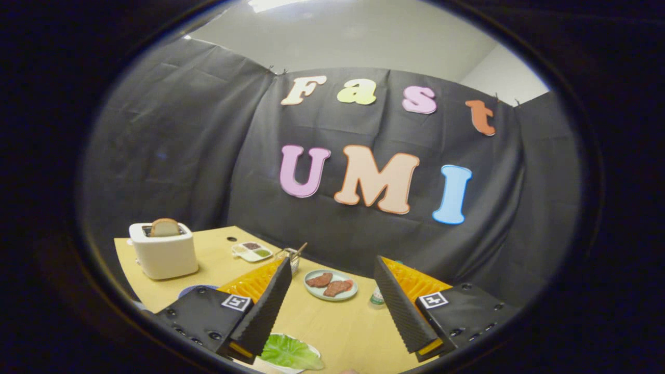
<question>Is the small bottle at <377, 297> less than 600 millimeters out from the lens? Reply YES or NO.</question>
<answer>YES.</answer>
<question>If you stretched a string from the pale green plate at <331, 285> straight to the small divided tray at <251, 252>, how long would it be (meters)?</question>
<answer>The distance separating the pale green plate at <331, 285> and the small divided tray at <251, 252> is roughly 0.393 meters.</answer>
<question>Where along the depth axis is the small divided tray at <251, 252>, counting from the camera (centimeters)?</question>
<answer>Looking through the camera, the small divided tray at <251, 252> is about 66.0 centimeters away.</answer>
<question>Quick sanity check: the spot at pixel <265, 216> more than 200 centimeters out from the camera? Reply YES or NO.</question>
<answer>NO.</answer>
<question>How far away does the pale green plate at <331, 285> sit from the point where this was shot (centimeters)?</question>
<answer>Looking through the camera, the pale green plate at <331, 285> is about 53.9 centimeters away.</answer>
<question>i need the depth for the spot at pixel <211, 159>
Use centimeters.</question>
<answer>Along the camera's viewing axis, the spot at pixel <211, 159> is 82.6 centimeters out.</answer>
